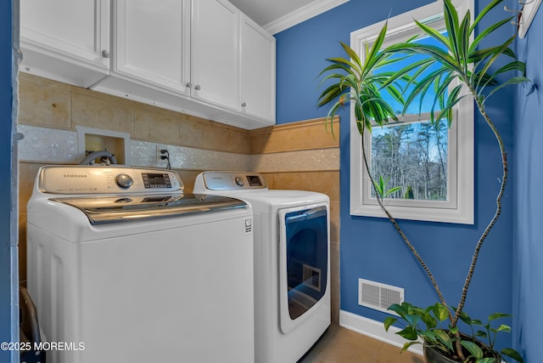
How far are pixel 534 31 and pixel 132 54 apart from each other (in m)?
1.82

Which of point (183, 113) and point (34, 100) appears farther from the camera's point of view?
point (183, 113)

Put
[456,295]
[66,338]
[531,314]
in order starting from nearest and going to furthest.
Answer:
[66,338]
[531,314]
[456,295]

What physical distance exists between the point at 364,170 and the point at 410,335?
43.0 inches

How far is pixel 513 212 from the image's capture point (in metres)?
1.37

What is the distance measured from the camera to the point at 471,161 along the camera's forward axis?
1500 millimetres

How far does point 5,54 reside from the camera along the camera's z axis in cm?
34

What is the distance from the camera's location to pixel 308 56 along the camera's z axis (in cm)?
219

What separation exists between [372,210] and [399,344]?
94 cm

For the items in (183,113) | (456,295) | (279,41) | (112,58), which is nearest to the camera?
(112,58)

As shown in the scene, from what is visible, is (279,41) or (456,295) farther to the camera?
(279,41)

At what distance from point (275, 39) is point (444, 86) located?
5.24ft

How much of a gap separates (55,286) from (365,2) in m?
2.50

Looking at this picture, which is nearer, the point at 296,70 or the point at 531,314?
the point at 531,314

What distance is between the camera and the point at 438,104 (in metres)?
1.64

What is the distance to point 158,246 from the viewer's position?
0.88 meters

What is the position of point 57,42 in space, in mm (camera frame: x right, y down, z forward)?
(-942, -608, 1081)

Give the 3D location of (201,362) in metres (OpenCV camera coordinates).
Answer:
(-0.29, 0.74, 1.01)

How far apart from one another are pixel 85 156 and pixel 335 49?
6.51 feet

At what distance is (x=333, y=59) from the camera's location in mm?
1679

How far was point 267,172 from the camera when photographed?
246 cm

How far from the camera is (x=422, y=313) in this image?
1348 millimetres

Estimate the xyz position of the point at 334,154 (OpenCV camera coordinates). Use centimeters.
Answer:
(53, -23, 205)
